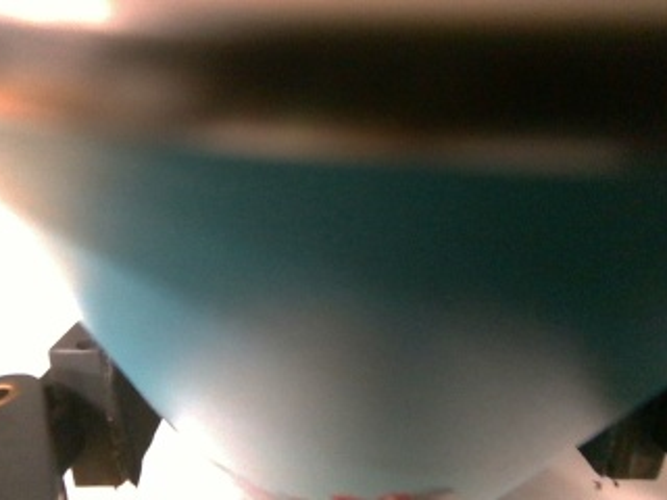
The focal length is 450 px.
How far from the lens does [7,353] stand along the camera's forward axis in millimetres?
140

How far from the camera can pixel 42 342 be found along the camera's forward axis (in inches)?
5.67

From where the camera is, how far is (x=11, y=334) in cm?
14.6

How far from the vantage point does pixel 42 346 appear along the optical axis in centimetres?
14.3
